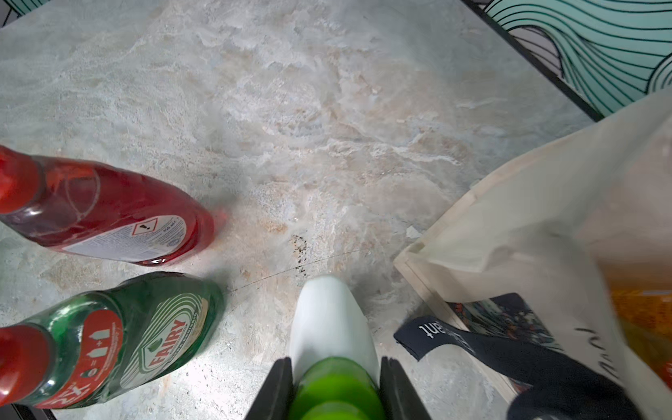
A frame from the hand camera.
Depth estimate for pixel 27,271, please.
A. 640 millimeters
B. 297 millimeters
C. 1379 millimeters
D. 2972 millimeters
=> B
distance camera pixel 121,332
A. 83 millimeters
B. 153 millimeters
C. 282 millimeters
=> B
What's the 3D distance pixel 609,84 to pixel 279,36?
A. 911 millimeters
B. 249 millimeters
C. 476 millimeters
=> C
Which one is closer up, pixel 279,36 or pixel 215,374?
A. pixel 215,374
B. pixel 279,36
=> A
pixel 609,84 or pixel 216,369 nearer to camera
A. pixel 216,369
B. pixel 609,84
=> A
